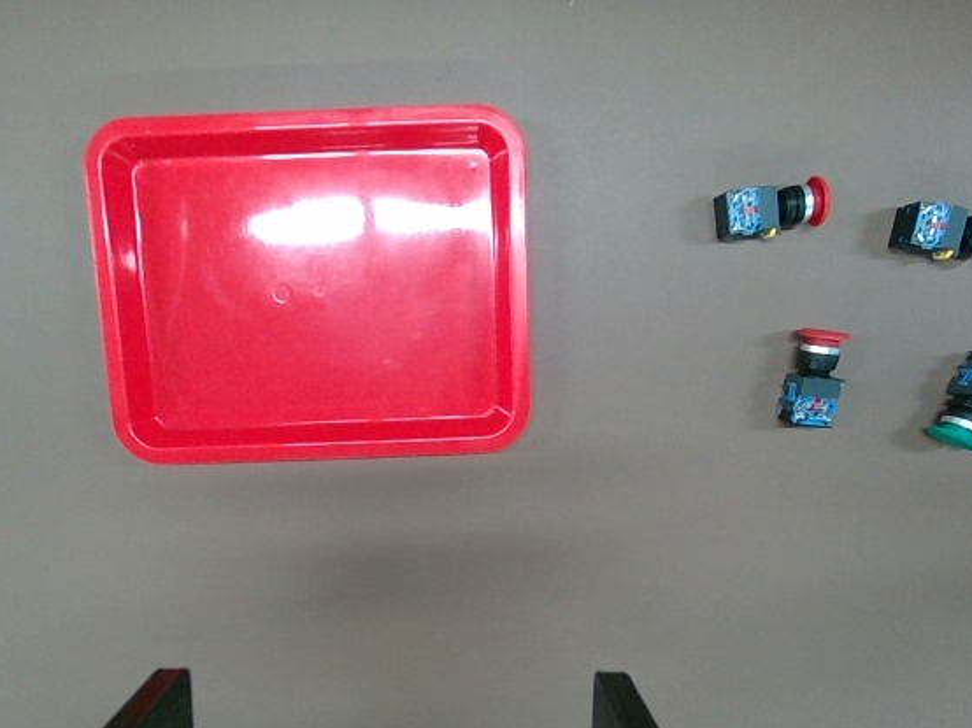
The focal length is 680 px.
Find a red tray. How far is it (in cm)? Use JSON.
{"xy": [309, 121], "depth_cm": 50.0}
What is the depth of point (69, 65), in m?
0.52
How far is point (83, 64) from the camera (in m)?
0.52
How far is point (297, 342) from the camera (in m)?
0.56
